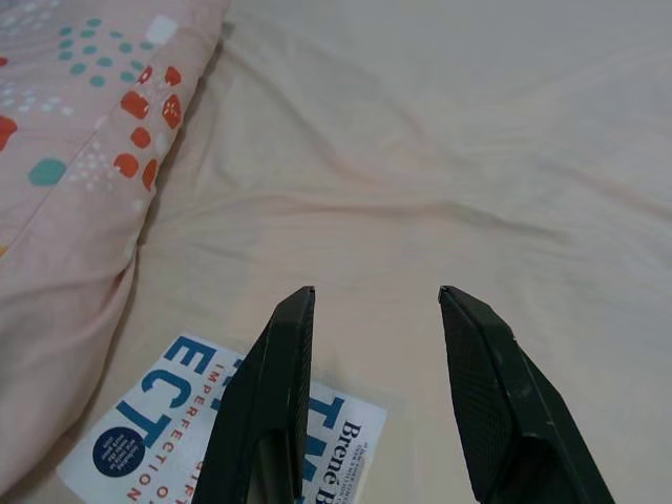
The point at 490,387 sits 0.077 meters from the camera.
The point at 620,316 lies at roughly 0.351 meters from the camera.
Measured from the camera, the point at 123,370 is 0.382 meters away.
The point at 633,81 is at a depth of 0.495 meters.
From the viewpoint of this photo, the point at 606,236 is 0.390 meters away.
